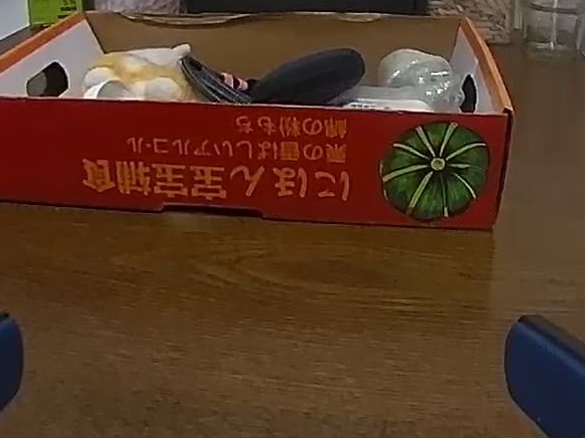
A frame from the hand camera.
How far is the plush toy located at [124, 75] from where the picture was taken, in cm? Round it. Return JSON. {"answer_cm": 52}
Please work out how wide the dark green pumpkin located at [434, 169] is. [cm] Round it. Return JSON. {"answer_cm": 6}
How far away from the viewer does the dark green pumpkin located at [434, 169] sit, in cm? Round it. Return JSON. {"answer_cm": 39}
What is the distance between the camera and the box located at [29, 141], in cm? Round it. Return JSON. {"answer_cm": 42}
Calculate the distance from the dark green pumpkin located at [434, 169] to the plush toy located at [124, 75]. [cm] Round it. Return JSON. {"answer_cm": 24}
